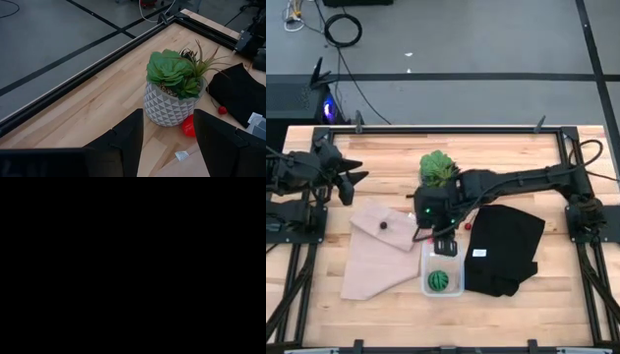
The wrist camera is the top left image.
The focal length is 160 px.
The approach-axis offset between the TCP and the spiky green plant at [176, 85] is 8 inches.
